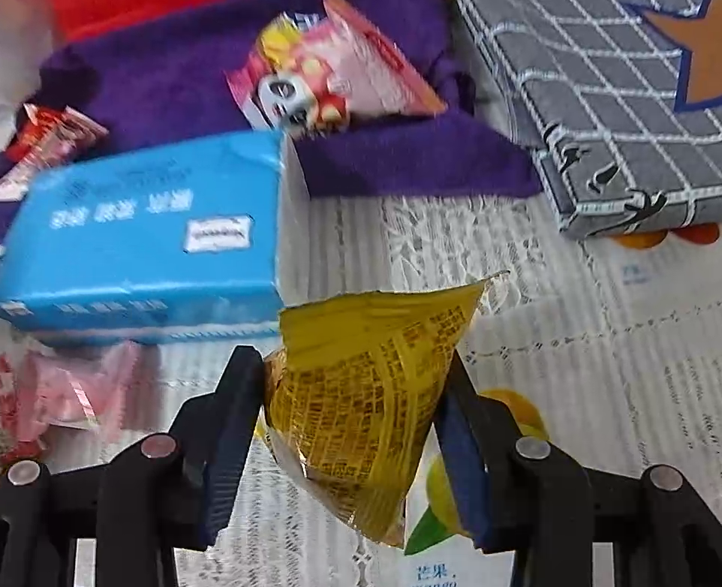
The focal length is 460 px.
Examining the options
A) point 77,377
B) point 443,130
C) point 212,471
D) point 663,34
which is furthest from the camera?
point 663,34

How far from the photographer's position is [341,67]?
19.3cm

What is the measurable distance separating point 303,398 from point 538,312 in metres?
0.144

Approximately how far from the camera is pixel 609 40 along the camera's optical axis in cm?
26.2

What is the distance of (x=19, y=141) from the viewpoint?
26.6 cm

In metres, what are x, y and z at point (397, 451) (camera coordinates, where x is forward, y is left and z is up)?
(0.100, -0.008, -0.036)

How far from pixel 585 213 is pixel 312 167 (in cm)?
13.8

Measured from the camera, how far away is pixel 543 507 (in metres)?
0.064

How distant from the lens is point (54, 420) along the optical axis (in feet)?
0.590

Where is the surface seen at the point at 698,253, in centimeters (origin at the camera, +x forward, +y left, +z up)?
(20.6, -18.7, 1.6)

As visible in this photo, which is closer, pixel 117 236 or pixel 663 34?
pixel 117 236

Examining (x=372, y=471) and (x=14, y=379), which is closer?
(x=372, y=471)

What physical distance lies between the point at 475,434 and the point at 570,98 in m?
0.205

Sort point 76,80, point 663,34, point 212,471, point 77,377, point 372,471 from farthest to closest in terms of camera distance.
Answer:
point 76,80
point 663,34
point 77,377
point 372,471
point 212,471

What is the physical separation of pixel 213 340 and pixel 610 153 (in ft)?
0.703

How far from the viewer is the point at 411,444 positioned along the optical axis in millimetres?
100

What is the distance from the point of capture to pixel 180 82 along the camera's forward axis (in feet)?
1.057

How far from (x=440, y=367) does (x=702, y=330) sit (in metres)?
0.176

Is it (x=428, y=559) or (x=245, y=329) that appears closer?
(x=428, y=559)

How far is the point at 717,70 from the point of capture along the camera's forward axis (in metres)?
0.235

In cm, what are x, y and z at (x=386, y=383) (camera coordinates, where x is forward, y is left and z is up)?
(9.7, -0.5, -1.9)

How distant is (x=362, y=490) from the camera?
0.102 m

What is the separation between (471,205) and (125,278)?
17.4 centimetres
